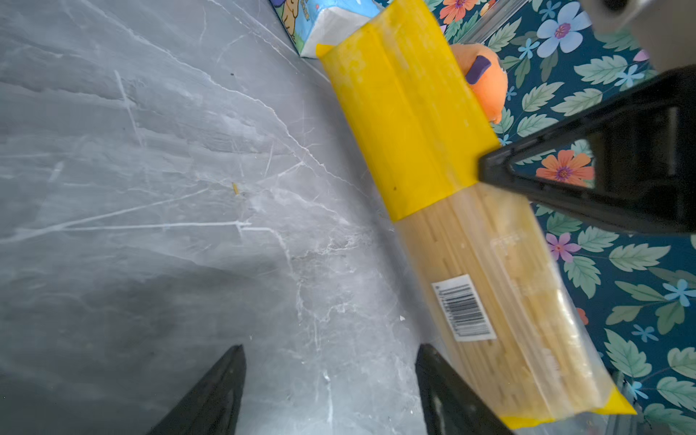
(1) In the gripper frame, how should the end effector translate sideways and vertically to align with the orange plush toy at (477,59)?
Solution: Right by 18.9 centimeters, up by 12.1 centimeters
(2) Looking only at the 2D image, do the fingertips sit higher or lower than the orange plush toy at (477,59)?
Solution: Lower
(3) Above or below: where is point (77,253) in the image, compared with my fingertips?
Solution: Above
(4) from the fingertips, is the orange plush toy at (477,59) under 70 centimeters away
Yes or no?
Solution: Yes
